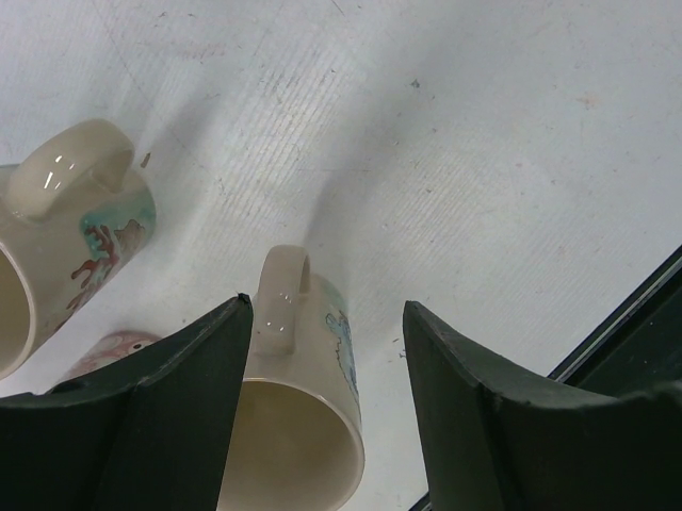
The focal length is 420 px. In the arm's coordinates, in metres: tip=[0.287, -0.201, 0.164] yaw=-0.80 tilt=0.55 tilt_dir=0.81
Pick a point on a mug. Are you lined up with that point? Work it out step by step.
Mug: pixel (77, 212)
Spot straight below the gripper: (340, 212)
Offset right in the image: about -0.128 m
Offset up in the image: about 0.019 m
Image right, in the arm's axes = (cos(yaw), sin(yaw)) = (cos(-0.80), sin(-0.80)) = (0.697, -0.717)
Image up, in the arm's axes = (-sin(yaw), cos(yaw)) = (0.717, 0.697)
Move = offset right * image right + offset up * image up = -0.128 * (0.697, -0.717) + 0.019 * (0.717, 0.697) = (-0.076, 0.105) m
Target = tip + move = (0.287, -0.201) + (-0.076, 0.105) = (0.211, -0.096) m
Distance to move = sqrt((-0.076)^2 + 0.105^2) = 0.130 m
Lined up (within 0.02 m)? 0.130 >= 0.02, so no
